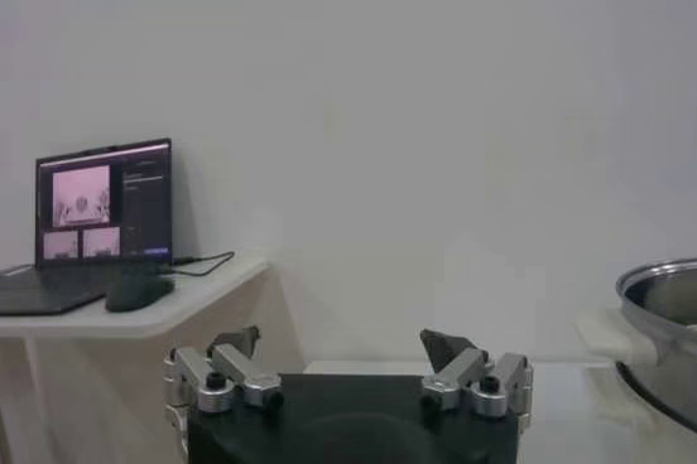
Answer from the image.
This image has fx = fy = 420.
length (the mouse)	90 mm
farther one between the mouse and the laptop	the laptop
